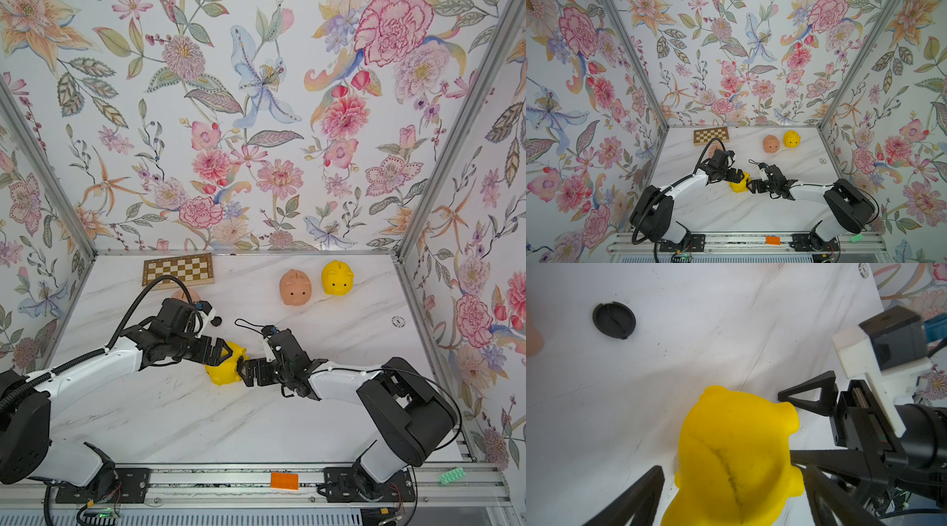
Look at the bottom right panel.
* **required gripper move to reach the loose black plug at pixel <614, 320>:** 12.4cm to the left, then 8.1cm up, then 10.4cm forward
